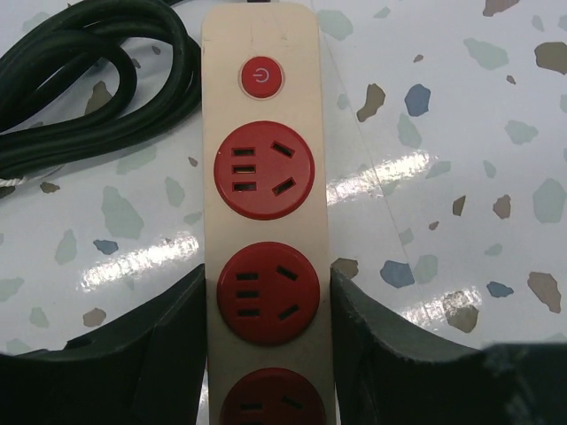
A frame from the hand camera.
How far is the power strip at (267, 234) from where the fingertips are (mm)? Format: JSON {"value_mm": 29}
